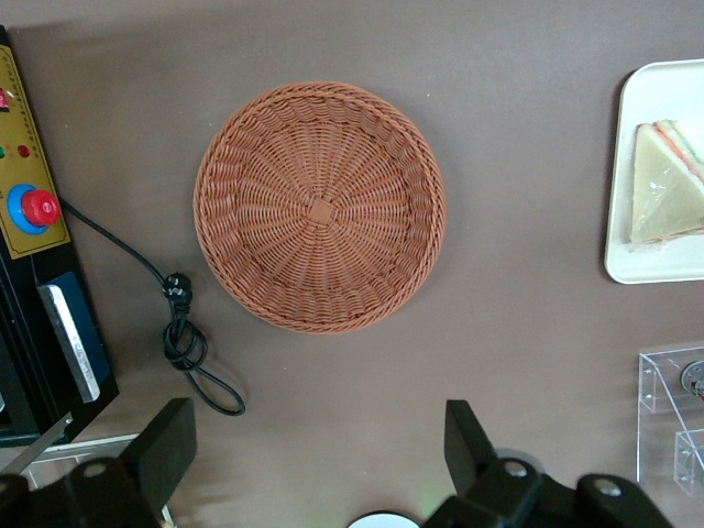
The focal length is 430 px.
I want to know how far the sandwich near (664, 188) is from the camera. I need it in centimetres.
48.3 centimeters
In this picture, how far from the camera is the tray near (649, 270)? I need it in centimetres.
55.6 centimeters
what is distance between the sandwich near (664, 188) and point (116, 30)
I need it in centimetres.
66.1 centimeters
Find the distance between point (47, 504) and the camera. I need it in centimetres.
9.9 centimeters
depth from camera for point (350, 475)
I need it in centimetres.
66.3 centimeters
What's the z-distance of point (177, 430) from the camera? I need it in centimetres.
13.4 centimeters
What's the distance from my viewpoint to point (116, 30)? I need it in centimetres.
49.7 centimeters
Estimate how far point (553, 385) lies from the tray near (649, 270) in the physical scene. I need it in centimetres.
20.2 centimeters
